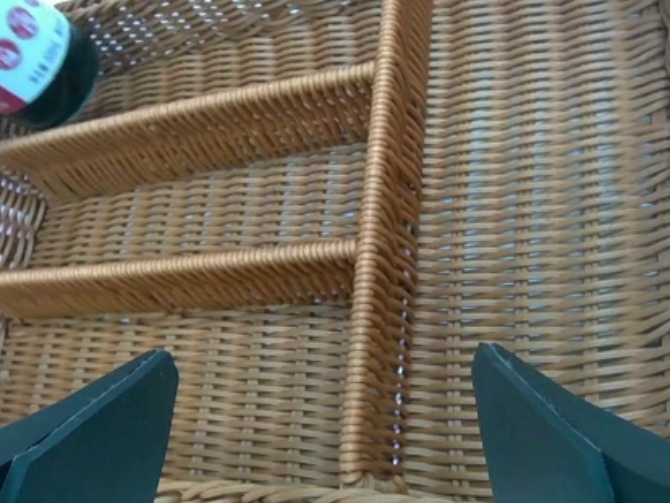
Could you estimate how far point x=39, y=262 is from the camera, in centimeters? 39.6 centimeters, roughly.
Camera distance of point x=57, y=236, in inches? Maybe 15.7 inches.
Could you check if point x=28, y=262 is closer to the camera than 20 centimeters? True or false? false
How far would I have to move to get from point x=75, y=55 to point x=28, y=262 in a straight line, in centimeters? That's roughly 13.3 centimeters.
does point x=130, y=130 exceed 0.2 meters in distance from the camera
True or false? true
